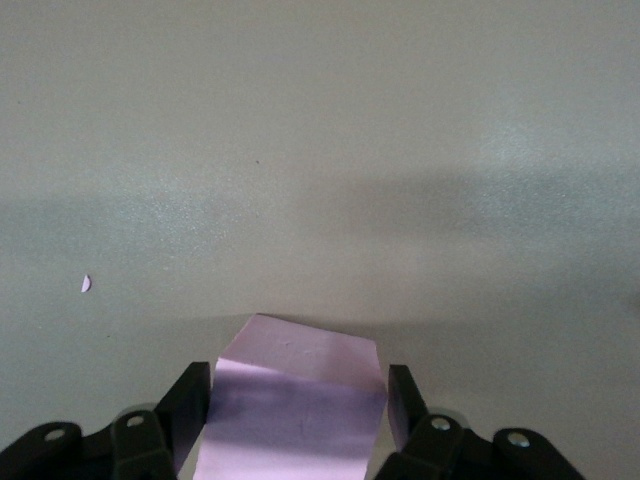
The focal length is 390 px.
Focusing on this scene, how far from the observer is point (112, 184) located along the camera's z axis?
0.649 feet

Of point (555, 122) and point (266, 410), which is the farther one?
point (555, 122)

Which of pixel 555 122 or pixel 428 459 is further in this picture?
pixel 555 122

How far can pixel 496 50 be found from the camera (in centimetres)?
18.3

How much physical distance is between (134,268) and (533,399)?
21.7 centimetres

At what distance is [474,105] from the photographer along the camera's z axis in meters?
0.186

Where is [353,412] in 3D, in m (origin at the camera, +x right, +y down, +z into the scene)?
(0.011, 0.063, 0.146)

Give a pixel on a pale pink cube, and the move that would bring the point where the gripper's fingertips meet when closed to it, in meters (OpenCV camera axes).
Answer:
[294, 411], offset (-0.001, 0.001, -0.018)

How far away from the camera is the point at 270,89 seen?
190 millimetres

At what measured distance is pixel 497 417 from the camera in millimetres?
199

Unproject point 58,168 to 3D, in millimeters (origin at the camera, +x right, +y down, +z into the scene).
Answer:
(-137, -39, 198)

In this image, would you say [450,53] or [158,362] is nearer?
[450,53]

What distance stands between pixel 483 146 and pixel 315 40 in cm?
9.6

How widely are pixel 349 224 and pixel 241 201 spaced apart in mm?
55

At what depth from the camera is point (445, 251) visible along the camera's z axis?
19.3 centimetres

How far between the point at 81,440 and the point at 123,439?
0.59 inches

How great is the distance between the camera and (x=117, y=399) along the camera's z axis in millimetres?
208

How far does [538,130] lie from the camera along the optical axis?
0.609 ft
